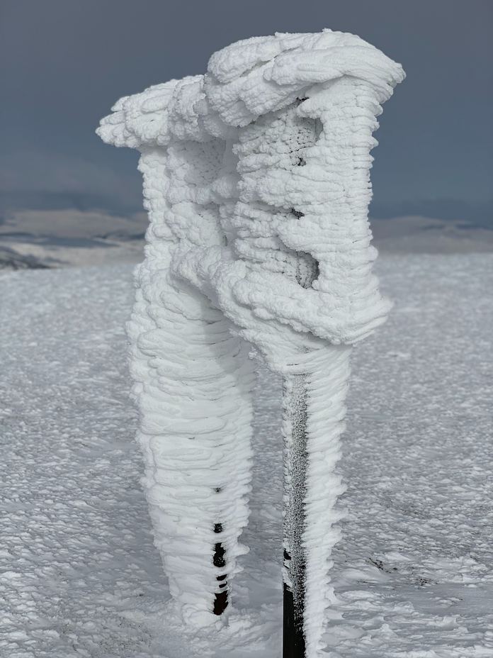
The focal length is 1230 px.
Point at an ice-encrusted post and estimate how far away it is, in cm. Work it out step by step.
Position in the image: (183, 357)
Edge pixels: (162, 85), (209, 621)
Size in pixels = √((209 − 162)² + (621 − 85)²) = 538 px
Physical size ≈ 180.0 cm
Distance = focal length × physical size ÷ size in pixels = 1230 × 180.0 ÷ 538 = 411.5 cm
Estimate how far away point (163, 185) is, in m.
4.112
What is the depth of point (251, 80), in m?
3.387
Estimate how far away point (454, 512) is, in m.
5.251
